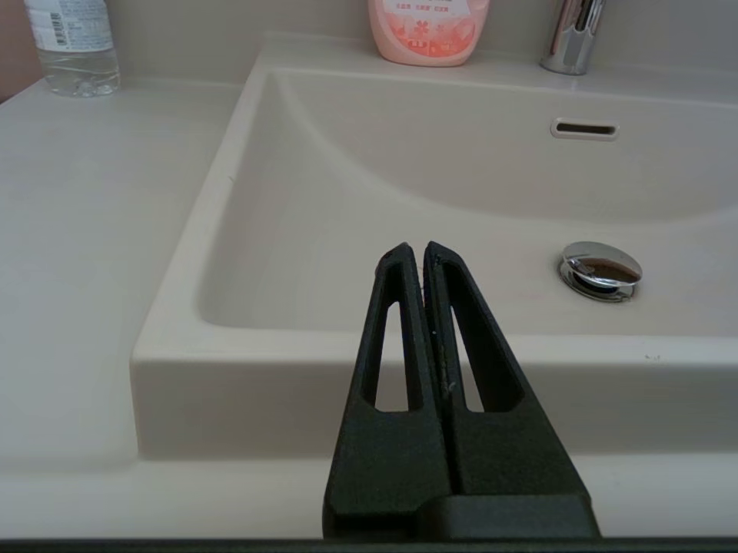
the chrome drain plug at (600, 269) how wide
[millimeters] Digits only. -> 68
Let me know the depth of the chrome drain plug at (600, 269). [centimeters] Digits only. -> 43
